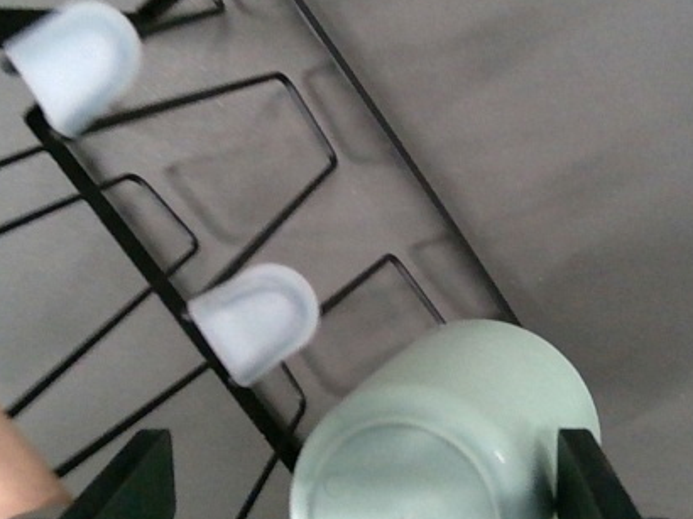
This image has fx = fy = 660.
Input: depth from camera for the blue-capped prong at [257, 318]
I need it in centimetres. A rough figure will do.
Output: about 14 centimetres
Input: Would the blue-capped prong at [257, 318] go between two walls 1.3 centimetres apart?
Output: no
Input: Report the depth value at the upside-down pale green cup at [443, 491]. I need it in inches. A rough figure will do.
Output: about 6 inches
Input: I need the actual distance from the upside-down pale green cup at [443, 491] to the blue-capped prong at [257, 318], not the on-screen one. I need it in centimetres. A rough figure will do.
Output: about 6 centimetres
